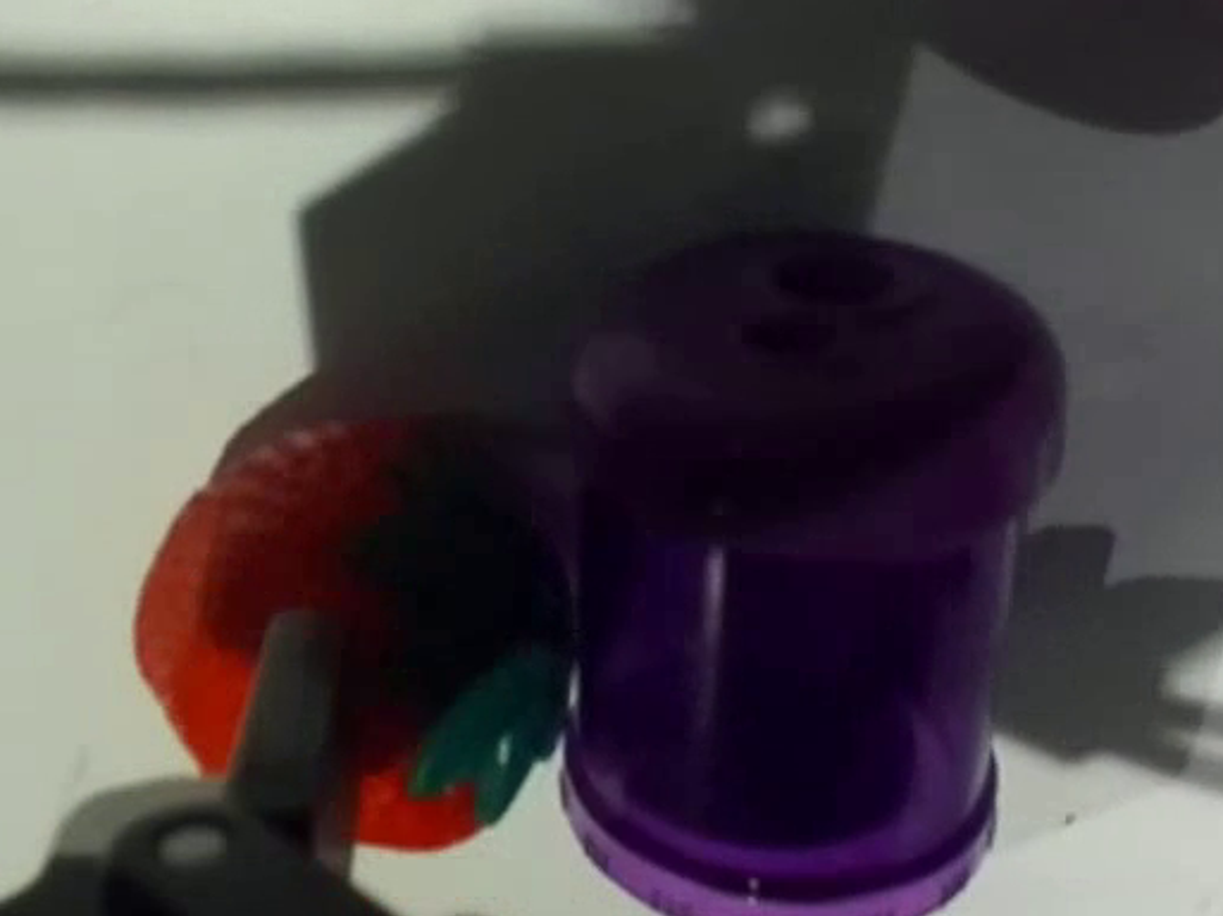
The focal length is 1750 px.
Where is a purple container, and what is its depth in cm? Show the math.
Pixel: (816, 375)
Opposite edges: (579, 581), (1008, 593)
Apparent size = sqrt((1008 - 579)**2 + (593 - 581)**2) = 429 px
Real size ~ 3.9 cm
Depth = focal length * real size / apparent size = 1750 * 3.9 / 429 = 15.9 cm
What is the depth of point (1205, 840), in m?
0.218
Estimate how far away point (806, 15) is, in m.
0.170
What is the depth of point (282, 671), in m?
0.141
